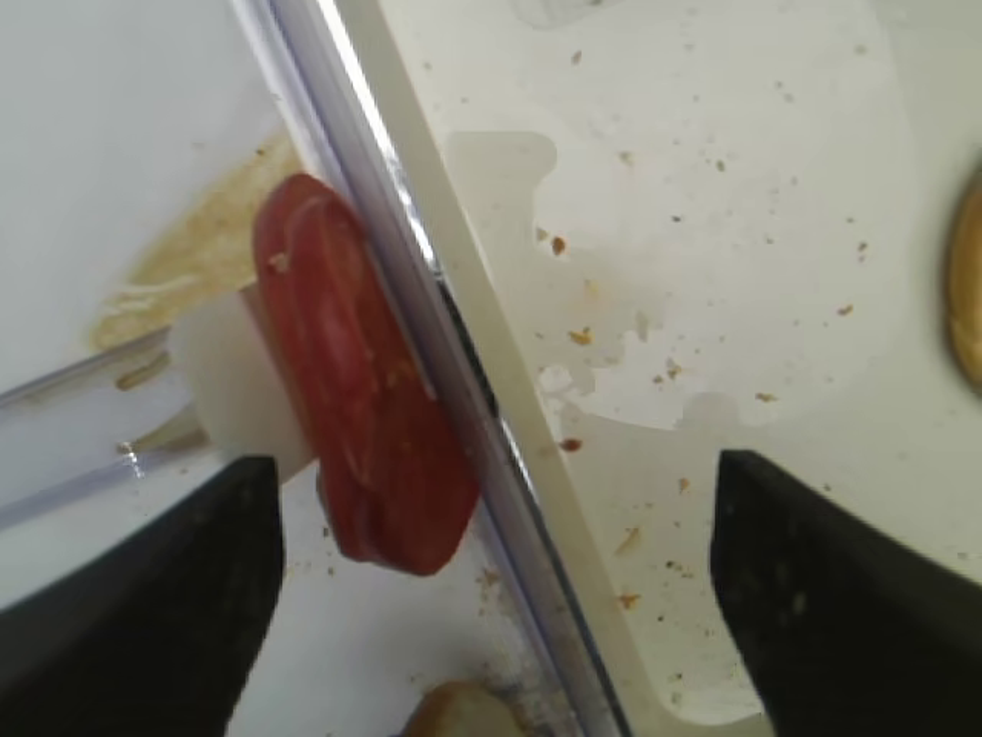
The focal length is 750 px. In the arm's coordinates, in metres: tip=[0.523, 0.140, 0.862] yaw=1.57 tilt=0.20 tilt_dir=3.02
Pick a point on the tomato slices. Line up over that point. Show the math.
Tomato slices: at (365, 403)
Spot straight below the gripper: (487, 394)
Gap right in the image ≈ -0.024 m
Gap up in the image ≈ 0.009 m
Image right, in the arm's axes = (cos(yaw), sin(yaw)) = (cos(1.57), sin(1.57)) = (0.001, 1.000)
Image up, in the arm's axes = (-sin(yaw), cos(yaw)) = (-1.000, 0.001)
Move = gap right · image right + gap up · image up = -0.024 · (0.001, 1.000) + 0.009 · (-1.000, 0.001) = (-0.009, -0.024) m
Goal = tip + move = (0.523, 0.140) + (-0.009, -0.024) = (0.514, 0.116) m
Length of the move = √((-0.009)² + (-0.024)²) = 0.026 m
Lined up already (within 0.02 m)? 0.026 ≥ 0.02, so no
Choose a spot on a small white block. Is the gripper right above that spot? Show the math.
Small white block: at (235, 383)
Spot straight below the gripper: (487, 394)
Gap right in the image ≈ -0.050 m
Gap up in the image ≈ 0.013 m
Image right, in the arm's axes = (cos(yaw), sin(yaw)) = (cos(1.57), sin(1.57)) = (0.001, 1.000)
Image up, in the arm's axes = (-sin(yaw), cos(yaw)) = (-1.000, 0.001)
Move = gap right · image right + gap up · image up = -0.050 · (0.001, 1.000) + 0.013 · (-1.000, 0.001) = (-0.013, -0.050) m
Goal = tip + move = (0.523, 0.140) + (-0.013, -0.050) = (0.510, 0.090) m
Length of the move = √((-0.013)² + (-0.050)²) = 0.052 m
Lined up (within 0.02 m)? 0.052 ≥ 0.02, so no
